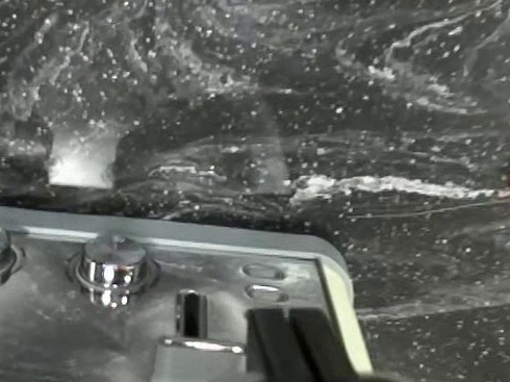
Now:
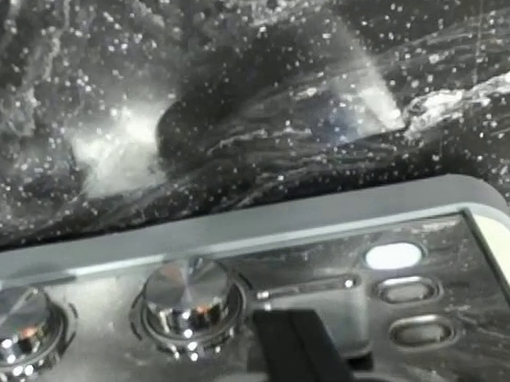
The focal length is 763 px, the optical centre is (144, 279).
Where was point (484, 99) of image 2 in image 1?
[347, 190]
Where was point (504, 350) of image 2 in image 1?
hidden
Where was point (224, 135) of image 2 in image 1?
[164, 163]
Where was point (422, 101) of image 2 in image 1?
[306, 179]
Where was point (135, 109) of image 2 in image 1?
[108, 124]
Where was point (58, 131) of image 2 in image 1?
[46, 124]
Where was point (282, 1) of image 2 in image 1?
[230, 80]
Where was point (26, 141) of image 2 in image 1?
[20, 124]
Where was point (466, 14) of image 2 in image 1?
[347, 127]
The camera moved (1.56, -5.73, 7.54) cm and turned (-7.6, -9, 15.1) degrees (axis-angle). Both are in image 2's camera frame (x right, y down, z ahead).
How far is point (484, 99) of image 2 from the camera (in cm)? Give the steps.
Match in image 1: (347, 190)
Lens distortion: small
With the camera's turn undone = (347, 190) rotated by (7.6, 9, -15.1) degrees = (442, 7)
Shift in y = 7 - 99 = -92 px
Pixels from centre = 7 - 279 = -272 px
Depth = (focal length × move down - pixels from centre × move ahead) / shift = (763 × (-5.73) - (-272) × 7.54) / (-92) = (-4371.99 - (-2050.88)) / (-92) = -2321.11 / (-92) = 25.2 cm
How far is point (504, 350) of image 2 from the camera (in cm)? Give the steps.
Match in image 1: hidden, so can't triangulate
Depth ≈ 21.4 cm
